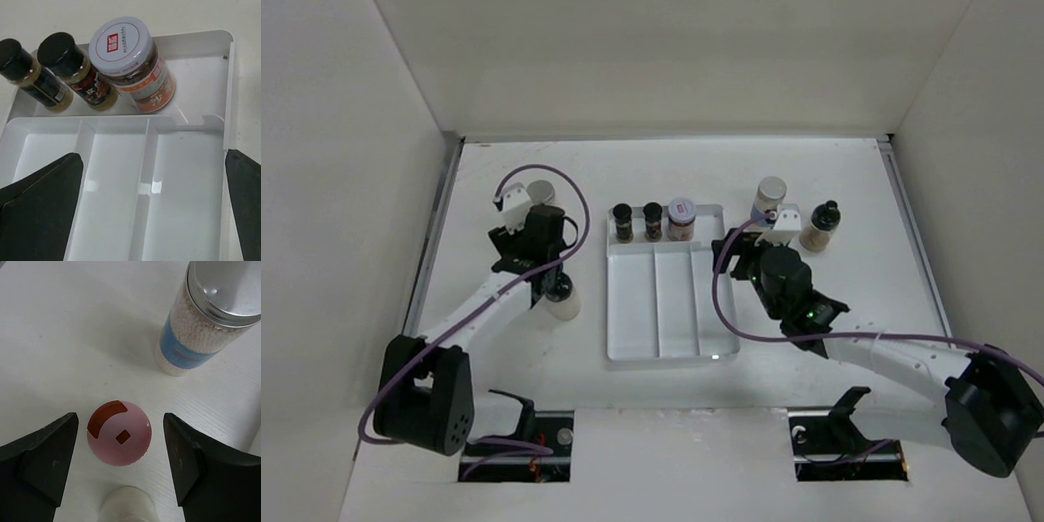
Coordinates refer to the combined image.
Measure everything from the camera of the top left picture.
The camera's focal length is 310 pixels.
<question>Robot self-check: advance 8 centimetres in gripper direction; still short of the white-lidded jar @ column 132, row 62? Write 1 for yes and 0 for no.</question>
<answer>1</answer>
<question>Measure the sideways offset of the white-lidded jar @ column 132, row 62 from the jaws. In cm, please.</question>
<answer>2.2 centimetres left</answer>
